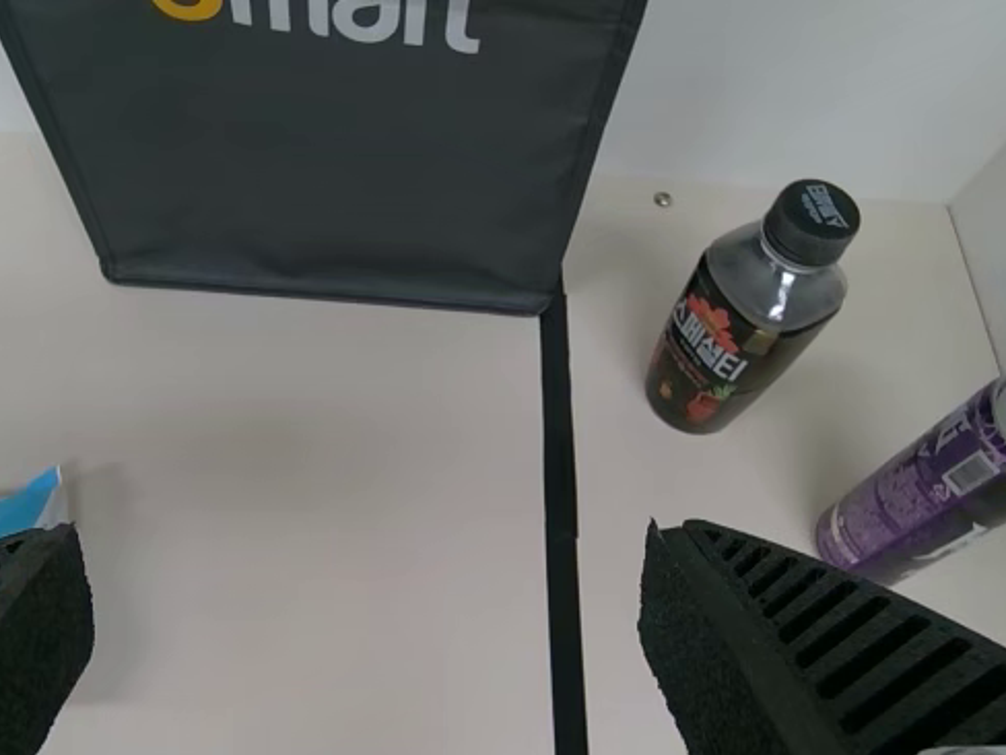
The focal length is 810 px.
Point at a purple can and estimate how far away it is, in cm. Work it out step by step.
Position in the image: (1002, 454)
Edges: (929, 429), (984, 533)
Size in pixels = √((984 - 929)² + (533 - 429)²) = 118 px
Actual size ≈ 5.6 cm
Depth = focal length × actual size / size in pixels = 810 × 5.6 / 118 = 38.4 cm
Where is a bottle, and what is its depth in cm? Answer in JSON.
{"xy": [763, 289], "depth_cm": 40.3}
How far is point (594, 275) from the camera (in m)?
0.56
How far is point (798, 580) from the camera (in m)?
0.09
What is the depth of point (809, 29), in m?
0.50
